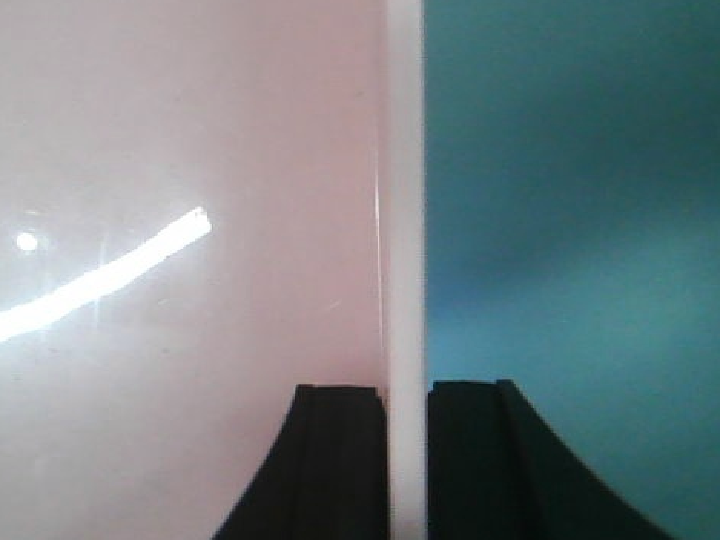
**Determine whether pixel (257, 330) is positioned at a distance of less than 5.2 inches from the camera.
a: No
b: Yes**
a: No

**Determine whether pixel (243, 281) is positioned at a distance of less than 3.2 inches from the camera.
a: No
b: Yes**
a: No

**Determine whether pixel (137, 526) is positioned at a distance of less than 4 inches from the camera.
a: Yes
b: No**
b: No

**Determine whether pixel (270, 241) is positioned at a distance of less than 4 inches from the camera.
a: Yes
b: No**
b: No

